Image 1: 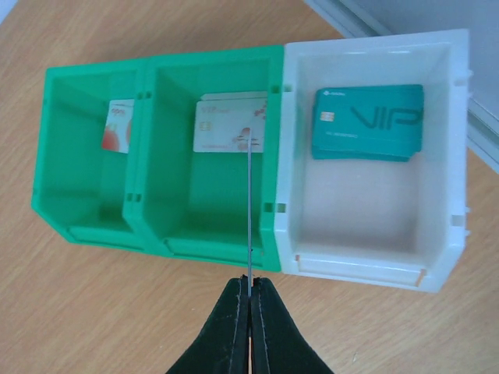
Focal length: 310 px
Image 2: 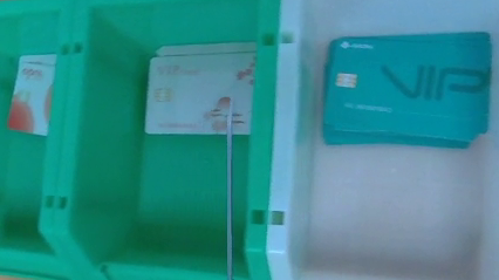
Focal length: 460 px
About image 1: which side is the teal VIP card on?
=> Right.
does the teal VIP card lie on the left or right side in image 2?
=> Right.
